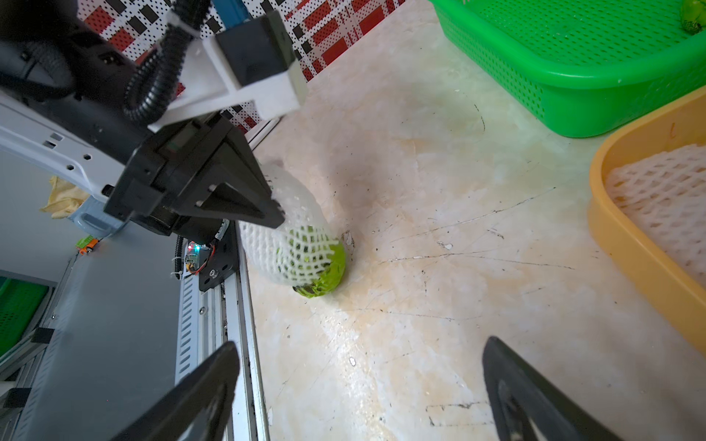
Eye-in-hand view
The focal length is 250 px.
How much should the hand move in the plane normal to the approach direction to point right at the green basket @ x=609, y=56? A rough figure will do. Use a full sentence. The alignment correction needed for the green basket @ x=609, y=56 in gripper coordinates is 27 cm to the right and 11 cm up.
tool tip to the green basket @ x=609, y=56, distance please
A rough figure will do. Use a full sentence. The green basket @ x=609, y=56 is located 39 cm from the end effector's fingertips.
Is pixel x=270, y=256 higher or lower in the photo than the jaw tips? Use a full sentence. Pixel x=270, y=256 is higher in the photo.
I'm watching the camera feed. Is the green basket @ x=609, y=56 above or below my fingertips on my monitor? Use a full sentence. The green basket @ x=609, y=56 appears above the fingertips in the picture.
